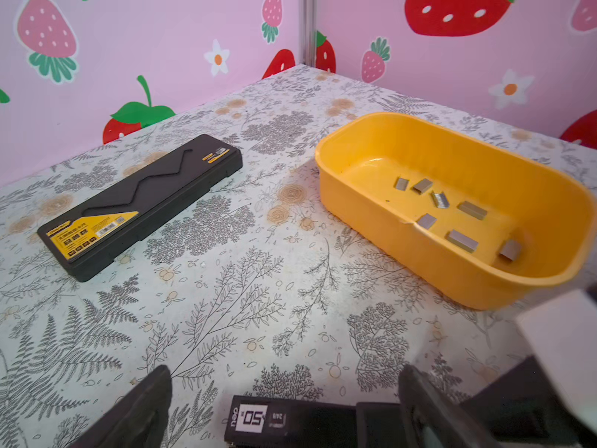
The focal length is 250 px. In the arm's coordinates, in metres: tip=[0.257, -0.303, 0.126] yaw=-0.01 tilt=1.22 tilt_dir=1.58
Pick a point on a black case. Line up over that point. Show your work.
Black case: pixel (169, 184)
Going straight down, the gripper lands at: (293, 418)
Error right in the picture ≈ -0.154 m
Error up in the picture ≈ 0.242 m
Picture right, in the arm's axes = (cos(yaw), sin(yaw)) = (cos(-0.01), sin(-0.01)) = (1.000, -0.010)
Picture up, in the arm's axes = (-sin(yaw), cos(yaw)) = (0.010, 1.000)
Move = error right · picture right + error up · picture up = -0.154 · (1.000, -0.010) + 0.242 · (0.010, 1.000) = (-0.152, 0.244) m
New position = tip + move = (0.257, -0.303) + (-0.152, 0.244) = (0.105, -0.059) m
Length of the move = √((-0.152)² + 0.244²) = 0.287 m
Lined up already (within 0.02 m)? 0.287 ≥ 0.02, so no
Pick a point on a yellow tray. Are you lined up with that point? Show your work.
Yellow tray: pixel (544, 212)
Going straight down, the gripper lands at: (293, 418)
Error right in the picture ≈ 0.262 m
Error up in the picture ≈ 0.160 m
Picture right, in the arm's axes = (cos(yaw), sin(yaw)) = (cos(-0.01), sin(-0.01)) = (1.000, -0.010)
Picture up, in the arm's axes = (-sin(yaw), cos(yaw)) = (0.010, 1.000)
Move = error right · picture right + error up · picture up = 0.262 · (1.000, -0.010) + 0.160 · (0.010, 1.000) = (0.264, 0.157) m
New position = tip + move = (0.257, -0.303) + (0.264, 0.157) = (0.521, -0.146) m
Length of the move = √(0.264² + 0.157²) = 0.307 m
Lined up (within 0.02 m)? 0.307 ≥ 0.02, so no
